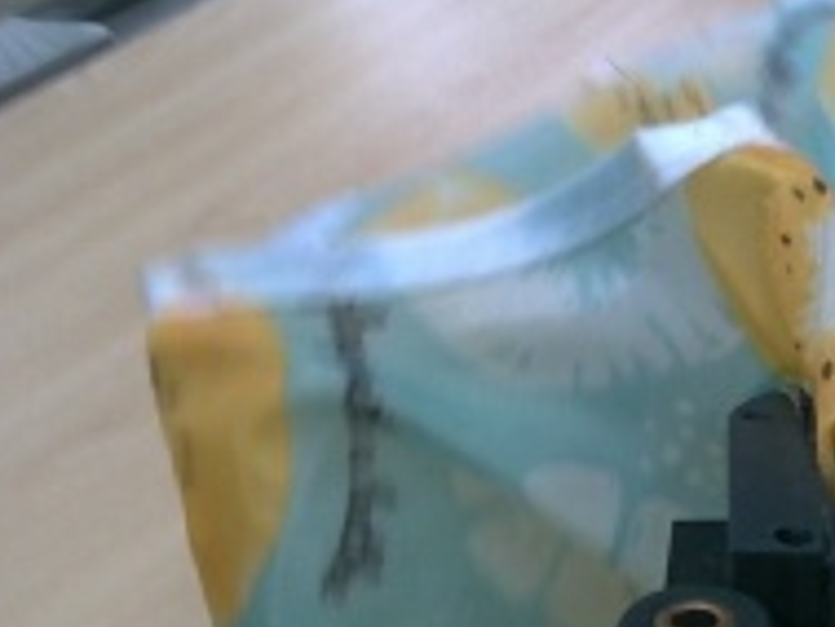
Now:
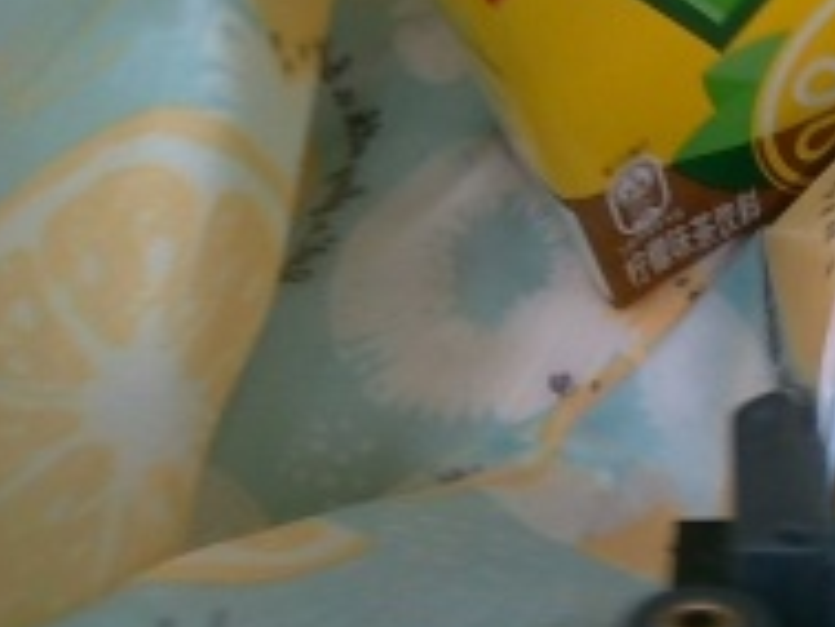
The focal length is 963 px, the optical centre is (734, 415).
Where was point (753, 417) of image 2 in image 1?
on the gripper
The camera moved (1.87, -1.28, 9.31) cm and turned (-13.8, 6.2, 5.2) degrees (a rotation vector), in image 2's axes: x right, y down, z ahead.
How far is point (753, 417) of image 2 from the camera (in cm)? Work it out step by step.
Match in image 1: it moves with the camera, so can't triangulate
Depth by eye ≈ 9.8 cm
